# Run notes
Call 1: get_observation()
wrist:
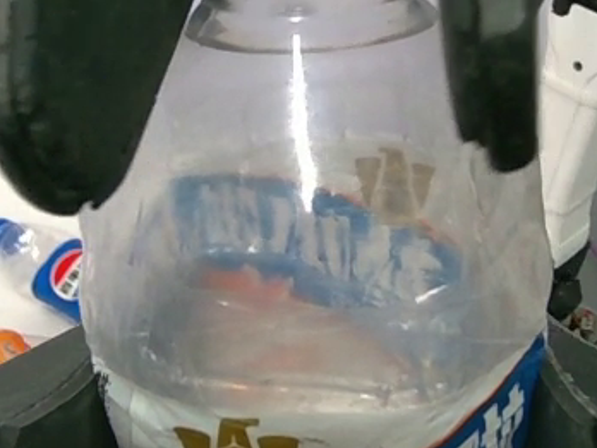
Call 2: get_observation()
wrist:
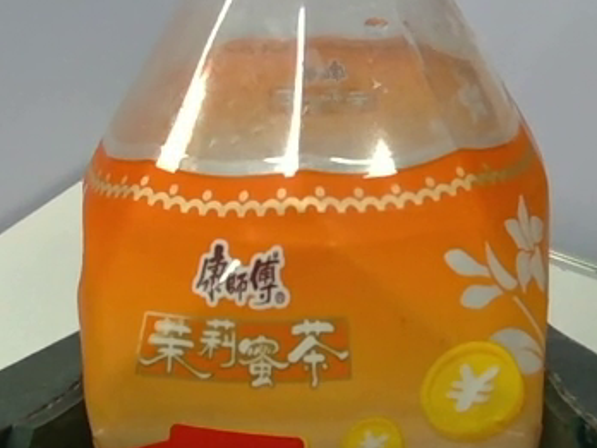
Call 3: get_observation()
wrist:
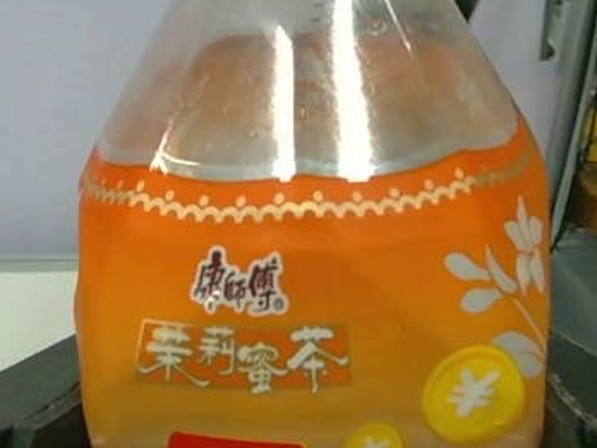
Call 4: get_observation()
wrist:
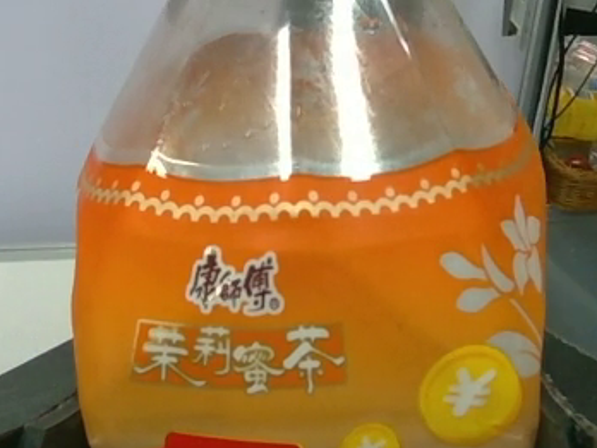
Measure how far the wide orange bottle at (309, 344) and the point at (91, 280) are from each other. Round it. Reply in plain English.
The distance is about 1 inch.

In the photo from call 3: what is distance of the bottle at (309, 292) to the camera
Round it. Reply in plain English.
Maybe 3 inches.

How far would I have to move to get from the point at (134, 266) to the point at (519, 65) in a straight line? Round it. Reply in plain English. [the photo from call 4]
About 33 inches.

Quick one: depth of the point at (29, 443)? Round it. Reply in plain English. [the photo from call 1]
Maybe 3 inches.

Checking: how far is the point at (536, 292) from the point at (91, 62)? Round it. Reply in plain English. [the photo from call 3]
Estimated: 32 inches.

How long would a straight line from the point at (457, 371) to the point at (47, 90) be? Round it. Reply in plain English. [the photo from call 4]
I get 33 inches.

